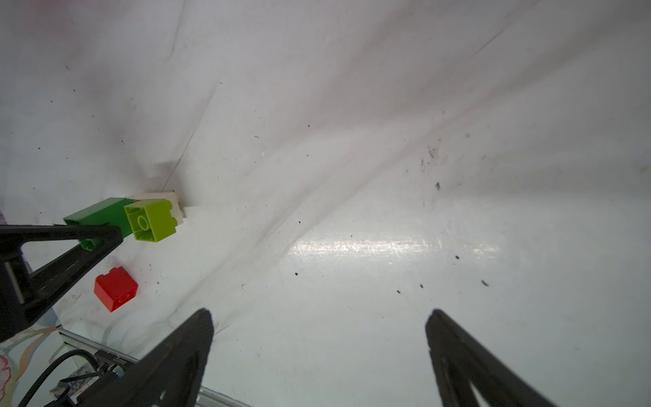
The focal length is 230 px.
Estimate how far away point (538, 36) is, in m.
0.103
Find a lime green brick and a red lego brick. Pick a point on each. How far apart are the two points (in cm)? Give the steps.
Lime green brick: at (152, 222), depth ≈ 20.2 cm
Red lego brick: at (116, 287), depth ≈ 31.6 cm
Gap across the image ≈ 16.5 cm
Depth gap = 31.6 − 20.2 = 11.4 cm
Distance = √(gap across the image² + depth gap²) = √(16.5² + 11.4²) = 20.1 cm
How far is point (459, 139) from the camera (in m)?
0.126
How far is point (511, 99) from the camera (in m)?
0.113
